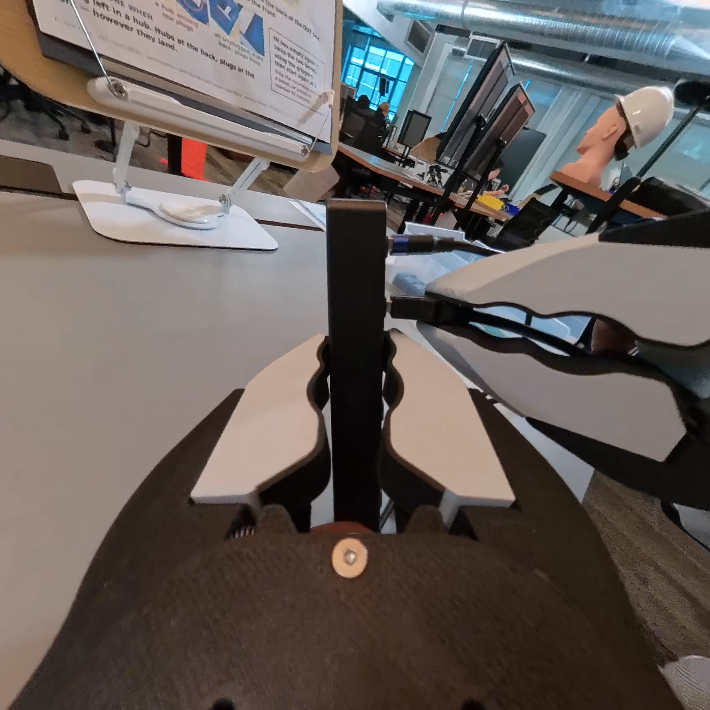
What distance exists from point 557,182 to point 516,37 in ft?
16.762

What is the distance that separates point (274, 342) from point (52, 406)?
0.536 ft

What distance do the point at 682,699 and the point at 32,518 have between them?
1.521 feet

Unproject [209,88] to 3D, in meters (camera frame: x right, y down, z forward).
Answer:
(-0.142, -0.260, 0.291)

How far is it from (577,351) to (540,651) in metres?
0.107

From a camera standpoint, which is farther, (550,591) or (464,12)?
(464,12)

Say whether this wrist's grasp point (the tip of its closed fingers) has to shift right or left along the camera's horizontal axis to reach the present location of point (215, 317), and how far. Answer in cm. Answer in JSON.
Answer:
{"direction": "left", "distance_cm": 13.6}

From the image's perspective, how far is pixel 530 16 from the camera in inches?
159.32

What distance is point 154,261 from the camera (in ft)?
1.068

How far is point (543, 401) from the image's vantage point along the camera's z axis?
108mm

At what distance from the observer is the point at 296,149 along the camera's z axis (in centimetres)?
36.1

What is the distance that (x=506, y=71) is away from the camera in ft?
3.181

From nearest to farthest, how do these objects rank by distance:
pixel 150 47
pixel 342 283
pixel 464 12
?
pixel 342 283
pixel 150 47
pixel 464 12

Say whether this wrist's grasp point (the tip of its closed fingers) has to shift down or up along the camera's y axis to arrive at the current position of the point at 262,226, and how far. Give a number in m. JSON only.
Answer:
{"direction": "up", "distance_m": 0.214}

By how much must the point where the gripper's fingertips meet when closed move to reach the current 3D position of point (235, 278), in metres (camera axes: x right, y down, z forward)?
(-0.143, -0.084, 0.215)

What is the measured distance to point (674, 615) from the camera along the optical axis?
3.622 feet

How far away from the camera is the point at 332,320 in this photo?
11.2cm

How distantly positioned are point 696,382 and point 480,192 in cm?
482.8

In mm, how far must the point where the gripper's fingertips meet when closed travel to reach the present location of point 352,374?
34

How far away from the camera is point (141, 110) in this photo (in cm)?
25.9

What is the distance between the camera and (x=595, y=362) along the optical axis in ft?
0.340

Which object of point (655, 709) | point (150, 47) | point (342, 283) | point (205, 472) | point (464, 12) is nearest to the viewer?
point (655, 709)

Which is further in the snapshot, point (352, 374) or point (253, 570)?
point (352, 374)

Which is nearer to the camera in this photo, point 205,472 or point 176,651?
point 176,651

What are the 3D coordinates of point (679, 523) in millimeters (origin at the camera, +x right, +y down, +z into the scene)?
(299, 155, 275)

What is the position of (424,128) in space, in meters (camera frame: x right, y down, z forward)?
(0.729, -2.367, 3.114)

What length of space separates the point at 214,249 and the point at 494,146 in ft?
4.539
